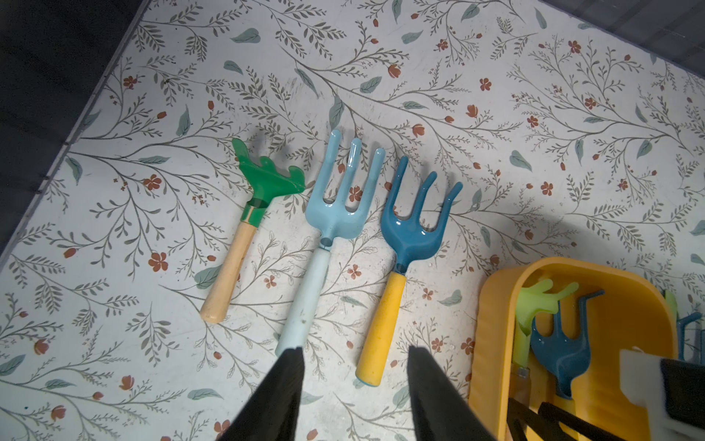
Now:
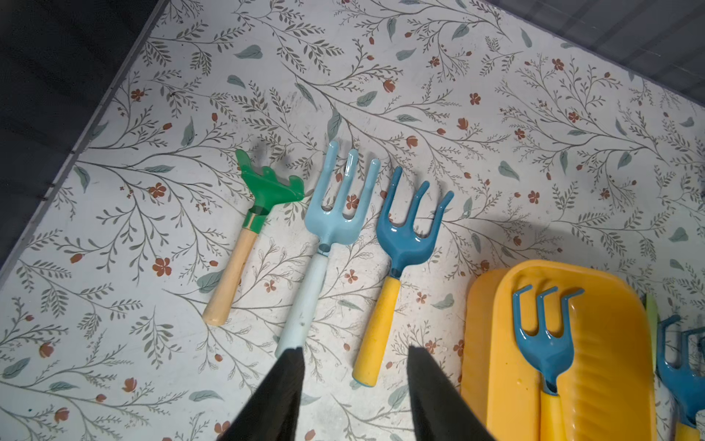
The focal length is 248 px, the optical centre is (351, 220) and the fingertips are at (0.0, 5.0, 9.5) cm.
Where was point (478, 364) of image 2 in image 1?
[491, 364]
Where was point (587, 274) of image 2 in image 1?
[607, 273]
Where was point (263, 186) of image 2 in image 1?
[261, 177]
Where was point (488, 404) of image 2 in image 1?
[501, 406]
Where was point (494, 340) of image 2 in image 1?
[508, 340]
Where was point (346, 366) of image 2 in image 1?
[349, 365]
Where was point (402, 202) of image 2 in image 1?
[408, 194]
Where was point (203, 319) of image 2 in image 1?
[201, 316]
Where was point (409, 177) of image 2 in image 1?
[416, 168]
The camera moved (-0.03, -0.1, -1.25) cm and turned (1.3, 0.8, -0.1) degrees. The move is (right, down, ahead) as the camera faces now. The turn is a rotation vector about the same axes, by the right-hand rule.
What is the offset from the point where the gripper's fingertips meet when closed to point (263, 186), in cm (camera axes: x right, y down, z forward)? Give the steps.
Same point in image 1: (261, 177)
Lens distortion: small
Without the rotation = (261, 177) rotated by (-1.3, -0.8, 0.1) degrees = (257, 182)
Disparity in x = 257 - 263 = -6 px, too small to triangulate
Estimated depth: about 26.2 cm
Right of the camera: about -9.4 cm
Down from the camera: about -3.4 cm
From the fingertips = (right, down, depth) - fingertips = (-9.4, -3.4, 26.2) - (0.0, 5.0, 9.5) = (-9.4, -8.4, 16.7) cm
Between the fingers? no
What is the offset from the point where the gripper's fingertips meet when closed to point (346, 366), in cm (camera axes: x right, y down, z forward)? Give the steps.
Same point in image 1: (349, 365)
Lens distortion: small
Without the rotation = (349, 365) rotated by (-1.3, -0.8, 0.1) degrees = (345, 373)
Disparity in y = 373 - 366 = 7 px, too small to triangulate
Estimated depth: about 25.8 cm
Right of the camera: about -0.5 cm
Down from the camera: about 14.3 cm
From the fingertips = (right, down, depth) - fingertips = (-0.5, 14.3, 25.8) - (0.0, 5.0, 9.5) = (-0.5, 9.3, 16.3) cm
Between the fingers? no
